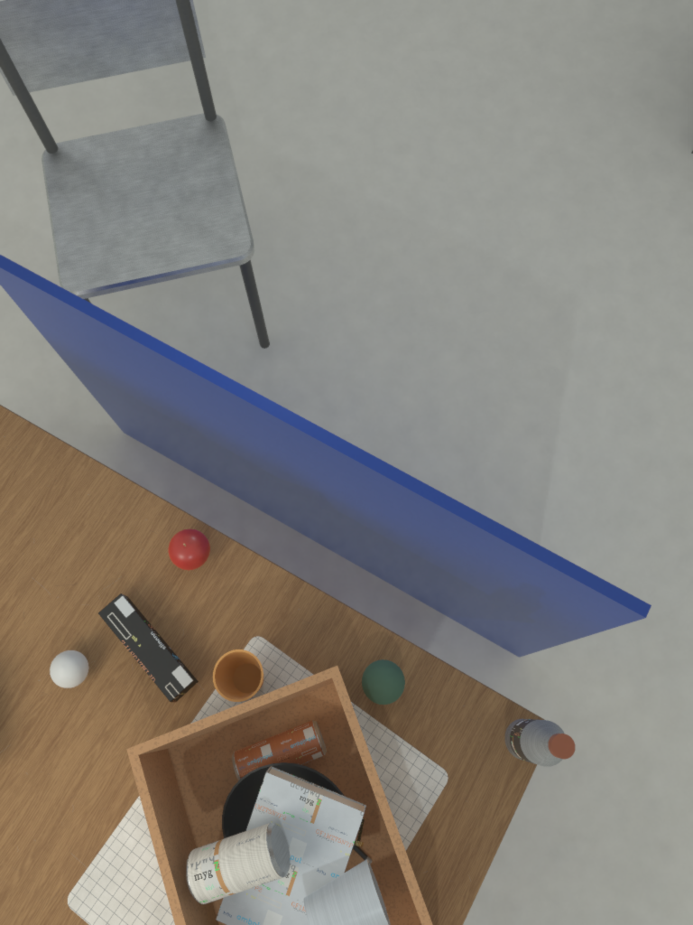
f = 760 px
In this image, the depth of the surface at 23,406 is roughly 2.096 m.
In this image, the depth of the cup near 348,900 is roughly 0.956 m.
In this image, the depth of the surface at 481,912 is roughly 1.710 m.
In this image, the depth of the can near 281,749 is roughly 1.121 m.
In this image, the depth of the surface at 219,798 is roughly 1.150 m.
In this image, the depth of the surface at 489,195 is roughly 2.291 m.
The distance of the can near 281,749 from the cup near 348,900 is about 0.230 m.
